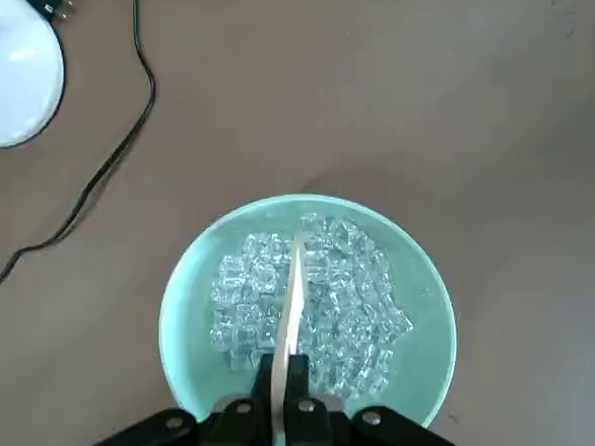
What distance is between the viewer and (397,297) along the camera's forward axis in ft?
1.005

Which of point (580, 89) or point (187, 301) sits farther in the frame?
point (580, 89)

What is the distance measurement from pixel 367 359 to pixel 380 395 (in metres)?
0.029

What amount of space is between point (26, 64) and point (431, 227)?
0.371 meters

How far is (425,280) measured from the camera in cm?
25.9

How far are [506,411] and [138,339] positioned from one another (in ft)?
1.148

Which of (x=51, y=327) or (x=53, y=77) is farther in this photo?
(x=51, y=327)

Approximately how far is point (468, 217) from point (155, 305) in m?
0.295

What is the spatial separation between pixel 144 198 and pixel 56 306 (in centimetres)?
14.1

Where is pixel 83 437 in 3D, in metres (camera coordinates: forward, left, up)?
(0.391, 0.213, -0.215)

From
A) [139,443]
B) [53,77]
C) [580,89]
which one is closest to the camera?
[139,443]

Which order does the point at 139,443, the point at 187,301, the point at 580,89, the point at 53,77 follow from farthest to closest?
the point at 53,77 > the point at 580,89 > the point at 187,301 > the point at 139,443

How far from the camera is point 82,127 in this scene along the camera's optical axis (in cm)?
36.2

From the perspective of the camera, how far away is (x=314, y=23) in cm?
33.4

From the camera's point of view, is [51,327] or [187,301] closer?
[187,301]

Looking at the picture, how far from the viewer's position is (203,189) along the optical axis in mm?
357

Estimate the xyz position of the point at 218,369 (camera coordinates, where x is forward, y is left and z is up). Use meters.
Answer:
(0.310, 0.062, -0.117)

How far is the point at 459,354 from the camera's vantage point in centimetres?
34.8

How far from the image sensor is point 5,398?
395 mm

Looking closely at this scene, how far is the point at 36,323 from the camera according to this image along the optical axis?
1.264 ft

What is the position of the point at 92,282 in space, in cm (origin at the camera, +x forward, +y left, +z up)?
(37.6, 19.4, -5.7)

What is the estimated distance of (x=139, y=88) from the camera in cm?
35.3

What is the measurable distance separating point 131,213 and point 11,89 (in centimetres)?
13.9
